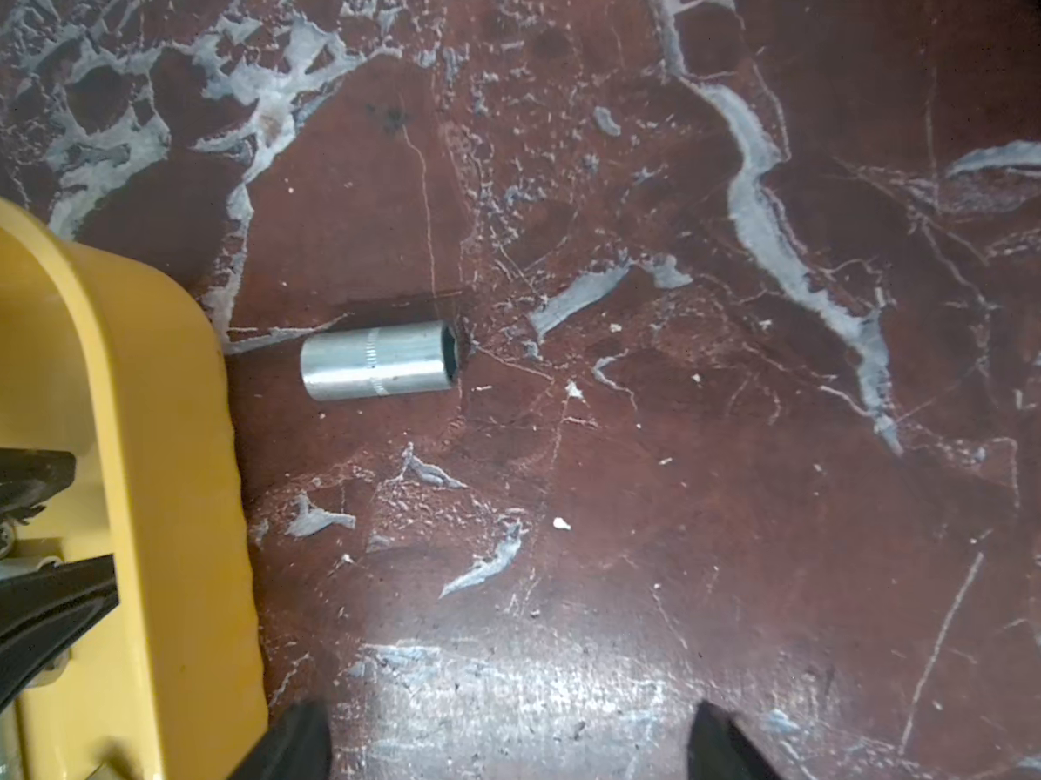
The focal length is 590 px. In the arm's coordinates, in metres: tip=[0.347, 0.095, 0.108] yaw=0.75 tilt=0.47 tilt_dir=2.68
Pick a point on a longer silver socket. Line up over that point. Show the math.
Longer silver socket: at (375, 361)
Spot straight below the gripper: (554, 558)
Error right in the picture ≈ -0.053 m
Error up in the picture ≈ 0.059 m
Picture right, in the arm's axes = (cos(yaw), sin(yaw)) = (cos(0.75), sin(0.75)) = (0.732, 0.682)
Picture up, in the arm's axes = (-sin(yaw), cos(yaw)) = (-0.682, 0.732)
Move = error right × picture right + error up × picture up = -0.053 × (0.732, 0.682) + 0.059 × (-0.682, 0.732) = (-0.079, 0.007) m
Goal = tip + move = (0.347, 0.095) + (-0.079, 0.007) = (0.268, 0.102) m
Length of the move = √((-0.079)² + 0.007²) = 0.079 m
Lined up before the move (within 0.02 m)? 0.079 ≥ 0.02, so no
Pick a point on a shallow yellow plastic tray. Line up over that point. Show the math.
Shallow yellow plastic tray: at (10, 336)
Spot straight below the gripper: (554, 558)
Error right in the picture ≈ -0.205 m
Error up in the picture ≈ 0.068 m
Picture right, in the arm's axes = (cos(yaw), sin(yaw)) = (cos(0.75), sin(0.75)) = (0.732, 0.682)
Picture up, in the arm's axes = (-sin(yaw), cos(yaw)) = (-0.682, 0.732)
Move = error right × picture right + error up × picture up = -0.205 × (0.732, 0.682) + 0.068 × (-0.682, 0.732) = (-0.196, -0.090) m
Goal = tip + move = (0.347, 0.095) + (-0.196, -0.090) = (0.151, 0.005) m
Length of the move = √((-0.196)² + (-0.090)²) = 0.216 m
Lined up before the move (within 0.02 m)? 0.216 ≥ 0.02, so no
